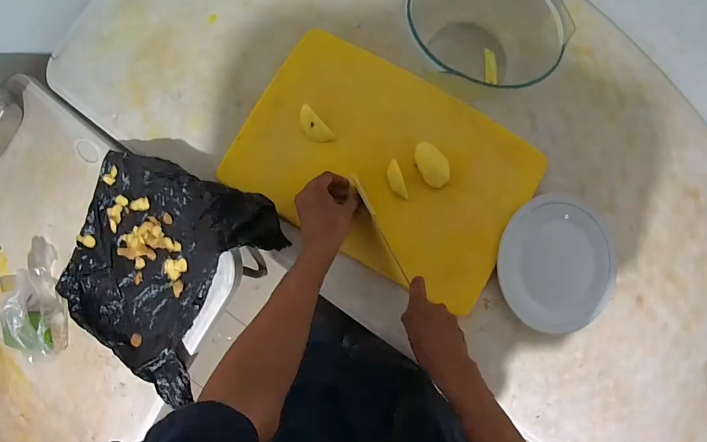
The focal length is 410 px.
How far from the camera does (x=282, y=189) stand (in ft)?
1.99

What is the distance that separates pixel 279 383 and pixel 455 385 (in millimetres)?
230

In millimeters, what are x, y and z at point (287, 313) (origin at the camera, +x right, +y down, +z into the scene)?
(-67, 93, 405)

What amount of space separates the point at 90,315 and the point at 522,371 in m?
0.77

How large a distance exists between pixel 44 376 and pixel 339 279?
2.134ft

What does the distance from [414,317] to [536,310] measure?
22.2 cm

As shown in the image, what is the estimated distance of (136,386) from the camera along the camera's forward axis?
61.9 cm

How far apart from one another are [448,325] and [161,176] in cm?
48.8

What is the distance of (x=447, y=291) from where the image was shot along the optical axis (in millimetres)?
616

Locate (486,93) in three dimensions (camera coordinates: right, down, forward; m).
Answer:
(0.216, -0.220, 0.640)

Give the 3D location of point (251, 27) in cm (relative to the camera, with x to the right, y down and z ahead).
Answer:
(-17.8, -34.7, 65.8)

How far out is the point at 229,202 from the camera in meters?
0.59

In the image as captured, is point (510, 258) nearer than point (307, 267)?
No

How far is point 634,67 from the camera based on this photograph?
626mm

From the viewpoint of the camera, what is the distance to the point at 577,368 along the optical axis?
2.000 ft

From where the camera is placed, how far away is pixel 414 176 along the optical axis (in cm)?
61.3

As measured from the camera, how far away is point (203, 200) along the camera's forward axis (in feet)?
1.92

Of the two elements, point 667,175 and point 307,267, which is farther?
point 667,175

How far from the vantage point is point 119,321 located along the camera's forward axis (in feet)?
2.01

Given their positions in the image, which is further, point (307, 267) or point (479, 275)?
point (479, 275)

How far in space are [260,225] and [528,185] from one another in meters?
0.42
